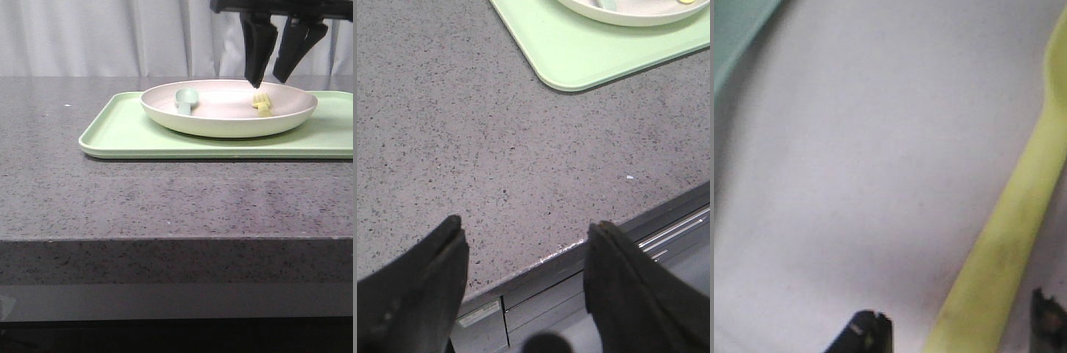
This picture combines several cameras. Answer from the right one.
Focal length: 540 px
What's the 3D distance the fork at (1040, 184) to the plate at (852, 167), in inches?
2.4in

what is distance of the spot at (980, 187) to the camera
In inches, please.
6.9in

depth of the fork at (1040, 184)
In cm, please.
16.1cm

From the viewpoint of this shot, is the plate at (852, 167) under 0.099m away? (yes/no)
no

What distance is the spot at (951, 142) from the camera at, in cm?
17.6cm

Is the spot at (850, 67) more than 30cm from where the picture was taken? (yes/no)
no

